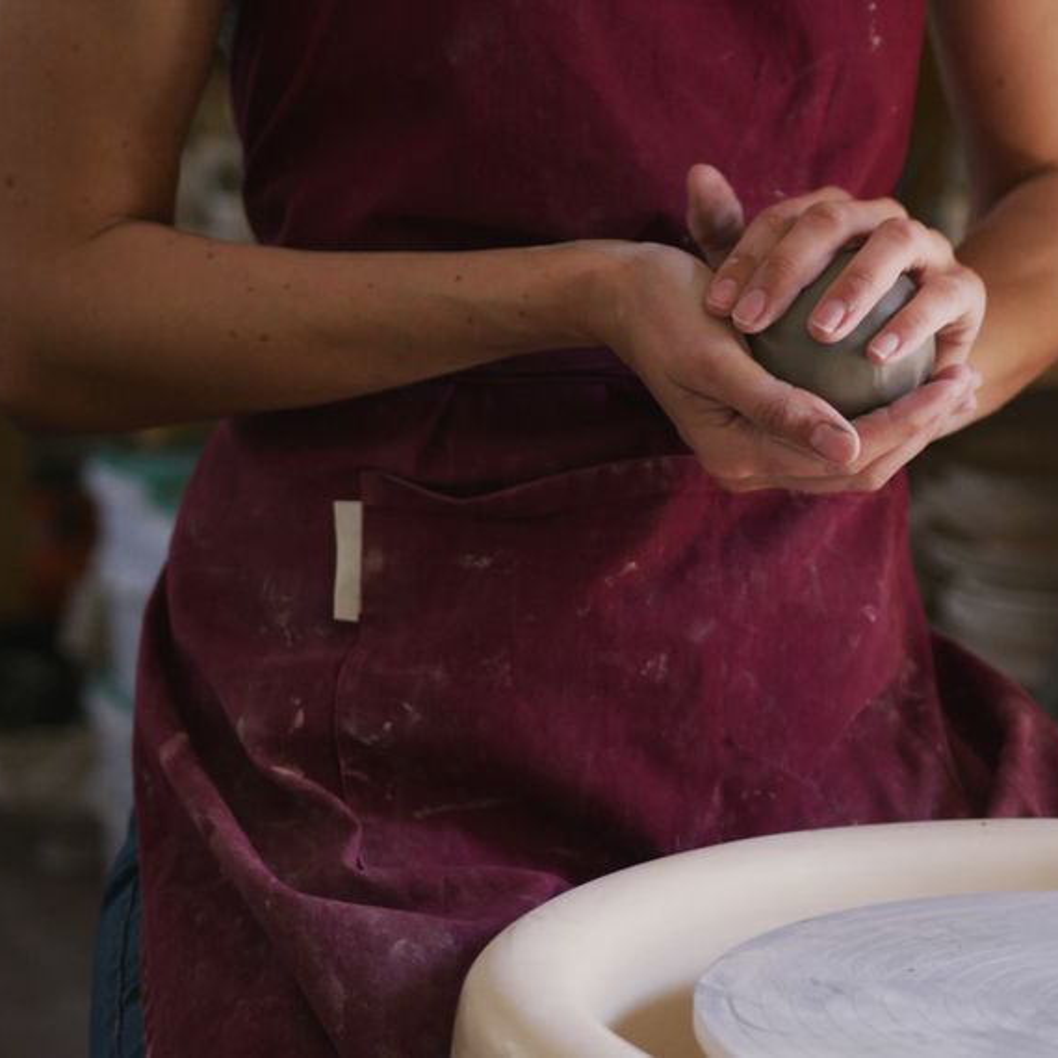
1. Find the true width of the fabric label tag. Use meters. Leave out the unit.
0.01
2. I'd like the real length of the fabric label tag, please. Use meters. Leave out the unit.
0.05
3. What depth does the camera see the fabric label tag at, in meters? Leave out the unit.
1.52
